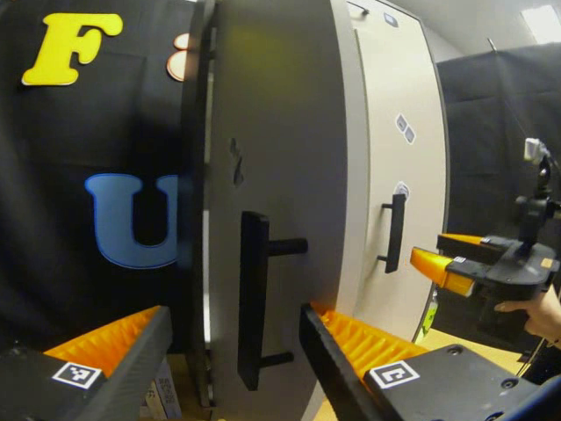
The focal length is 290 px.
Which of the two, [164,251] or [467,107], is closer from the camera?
[164,251]

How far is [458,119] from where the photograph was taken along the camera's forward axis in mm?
1216

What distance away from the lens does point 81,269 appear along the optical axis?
63.3cm

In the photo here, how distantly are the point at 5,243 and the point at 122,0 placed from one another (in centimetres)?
94.2

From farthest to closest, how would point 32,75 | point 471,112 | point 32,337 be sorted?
point 471,112
point 32,337
point 32,75

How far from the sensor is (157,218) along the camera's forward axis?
68.9 centimetres

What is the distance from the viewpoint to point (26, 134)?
1.698 feet

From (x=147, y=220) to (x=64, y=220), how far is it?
24.5 cm

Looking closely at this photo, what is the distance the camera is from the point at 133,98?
610 millimetres

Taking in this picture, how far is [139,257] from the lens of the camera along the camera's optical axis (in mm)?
689

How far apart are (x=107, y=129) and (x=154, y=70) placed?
8.87 inches

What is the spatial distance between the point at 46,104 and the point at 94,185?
314mm

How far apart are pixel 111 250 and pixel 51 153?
35.5 centimetres

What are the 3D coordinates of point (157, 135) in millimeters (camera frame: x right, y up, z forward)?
(-315, 216, 650)

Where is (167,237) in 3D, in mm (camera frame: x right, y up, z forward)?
(-299, -89, 705)

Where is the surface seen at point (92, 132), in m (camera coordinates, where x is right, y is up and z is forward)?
(-0.492, 0.225, 0.592)

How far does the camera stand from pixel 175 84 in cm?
63.5

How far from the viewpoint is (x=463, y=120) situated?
1183mm

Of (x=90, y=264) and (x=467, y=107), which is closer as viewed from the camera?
(x=90, y=264)

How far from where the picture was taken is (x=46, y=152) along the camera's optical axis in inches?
21.73

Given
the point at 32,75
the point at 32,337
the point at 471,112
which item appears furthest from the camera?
the point at 471,112

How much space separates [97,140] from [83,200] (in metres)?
0.190

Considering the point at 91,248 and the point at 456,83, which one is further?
the point at 456,83
